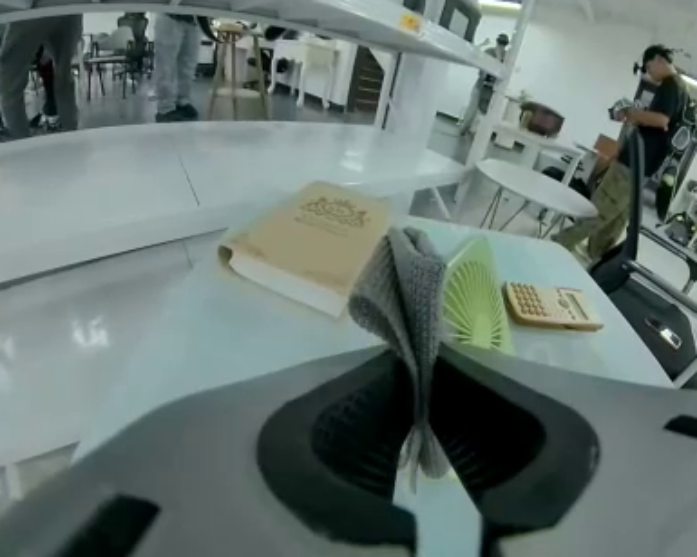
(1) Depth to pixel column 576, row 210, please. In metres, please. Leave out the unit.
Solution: 0.663
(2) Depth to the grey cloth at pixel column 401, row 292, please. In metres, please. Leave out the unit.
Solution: 0.094
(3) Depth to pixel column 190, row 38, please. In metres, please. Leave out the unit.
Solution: 1.632
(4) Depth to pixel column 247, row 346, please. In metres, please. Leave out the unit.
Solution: 0.270
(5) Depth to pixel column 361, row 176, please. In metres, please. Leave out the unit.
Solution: 0.680
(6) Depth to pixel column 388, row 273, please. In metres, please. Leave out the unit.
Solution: 0.097
